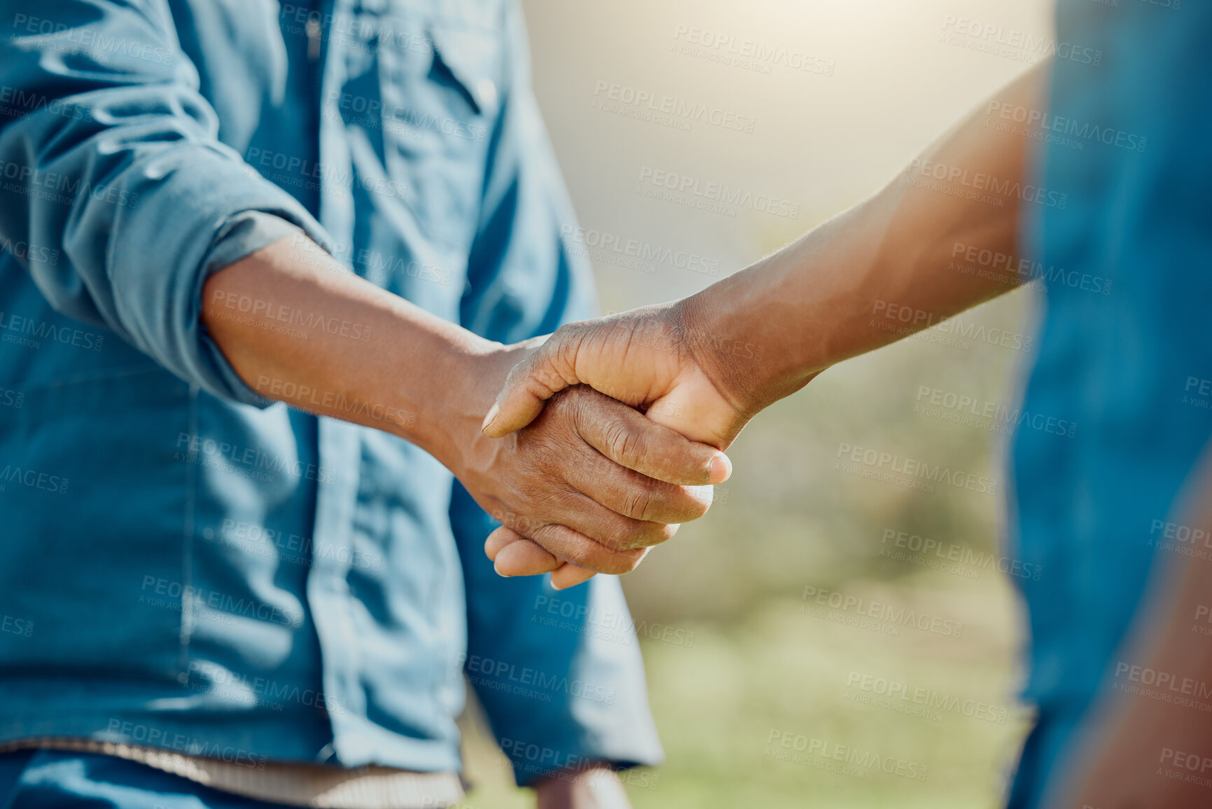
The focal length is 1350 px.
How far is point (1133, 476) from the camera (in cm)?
57.0
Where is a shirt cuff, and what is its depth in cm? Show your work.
Pixel: (227, 255)
Opposite edges: (222, 391), (248, 211)
Size in the image = √((248 − 222)² + (391 − 211)²) = 182 px
True size ≈ 10.8 cm
Distance = focal length × true size / size in the image = 1350 × 10.8 / 182 = 80.1 cm
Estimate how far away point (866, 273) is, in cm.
81.6
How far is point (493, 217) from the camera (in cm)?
99.3
